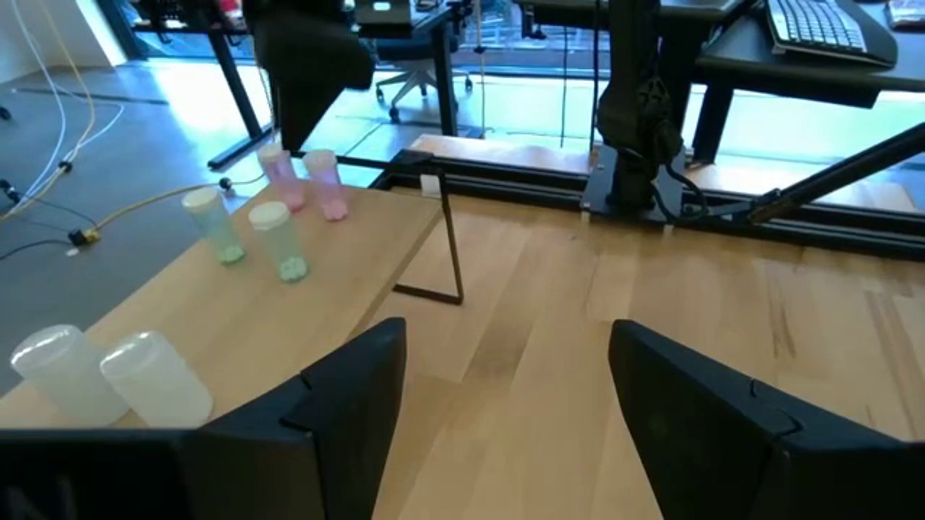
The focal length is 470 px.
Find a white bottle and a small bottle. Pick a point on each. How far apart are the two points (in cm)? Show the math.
White bottle: at (55, 358), depth: about 24.9 cm
Small bottle: at (204, 204), depth: about 35.6 cm
Offset in the image plane: about 9.9 cm
Depth offset = 35.6 - 24.9 = 10.7 cm
Distance = sqrt(offset in the image plane^2 + depth offset^2) = sqrt(9.9^2 + 10.7^2) = 14.6 cm
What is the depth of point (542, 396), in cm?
44.1
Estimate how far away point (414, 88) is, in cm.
305.3
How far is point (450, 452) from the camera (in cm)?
40.6
